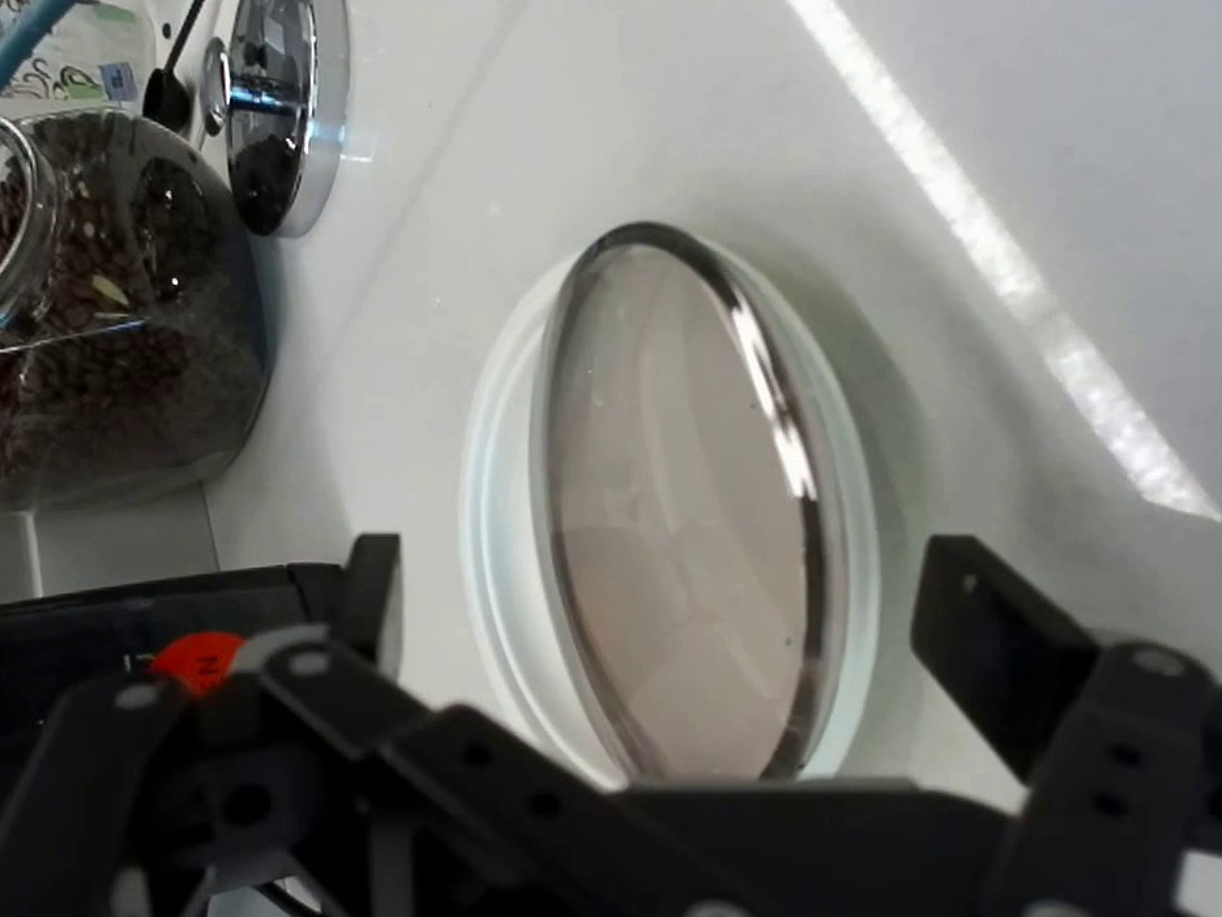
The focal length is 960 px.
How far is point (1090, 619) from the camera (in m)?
0.158
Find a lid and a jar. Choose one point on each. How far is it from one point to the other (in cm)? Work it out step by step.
Lid: at (686, 514), depth ≈ 22.4 cm
Jar: at (59, 393), depth ≈ 46.0 cm
Difference in the image plane ≈ 25.4 cm
Depth difference = 46.0 - 22.4 = 23.6 cm
Distance = √(difference in the image plane² + depth difference²) = √(25.4² + 23.6²) = 34.7 cm
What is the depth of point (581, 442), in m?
0.255
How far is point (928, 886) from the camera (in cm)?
8.3
